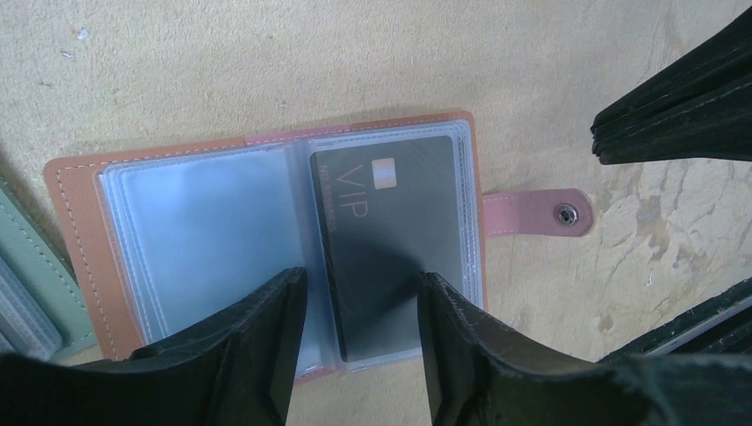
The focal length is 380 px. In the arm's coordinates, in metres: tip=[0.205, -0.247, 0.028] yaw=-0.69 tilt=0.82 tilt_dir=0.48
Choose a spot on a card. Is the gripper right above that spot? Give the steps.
Card: at (391, 231)
Going straight down, the gripper lands at: (361, 279)
Gap right in the image: about 0.010 m
Gap up in the image: about 0.019 m
Image right, in the arm's axes = (cos(yaw), sin(yaw)) = (cos(-0.69), sin(-0.69)) = (0.771, -0.637)
Image up, in the arm's axes = (-sin(yaw), cos(yaw)) = (0.637, 0.771)
Move = gap right * image right + gap up * image up = 0.010 * (0.771, -0.637) + 0.019 * (0.637, 0.771) = (0.020, 0.008) m
Goal = tip + move = (0.205, -0.247) + (0.020, 0.008) = (0.225, -0.239) m
Length of the move = sqrt(0.020^2 + 0.008^2) = 0.022 m
Lined up (within 0.02 m)? 0.022 >= 0.02, so no
